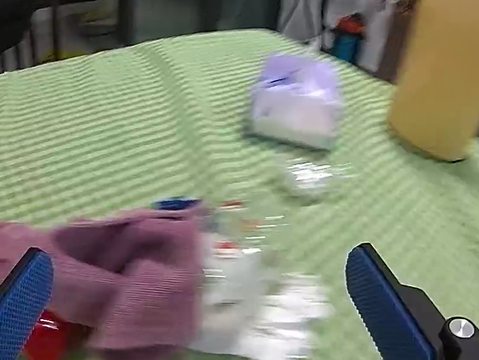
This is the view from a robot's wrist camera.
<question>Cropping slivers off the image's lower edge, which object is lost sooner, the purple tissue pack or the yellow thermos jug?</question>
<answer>the purple tissue pack</answer>
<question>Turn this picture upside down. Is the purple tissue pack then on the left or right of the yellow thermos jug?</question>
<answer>right</answer>
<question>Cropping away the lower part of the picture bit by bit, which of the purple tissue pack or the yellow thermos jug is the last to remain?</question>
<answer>the yellow thermos jug</answer>
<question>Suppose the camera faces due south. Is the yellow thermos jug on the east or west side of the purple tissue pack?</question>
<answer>west</answer>
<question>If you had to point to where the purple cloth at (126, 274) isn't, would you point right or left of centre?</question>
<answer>right</answer>
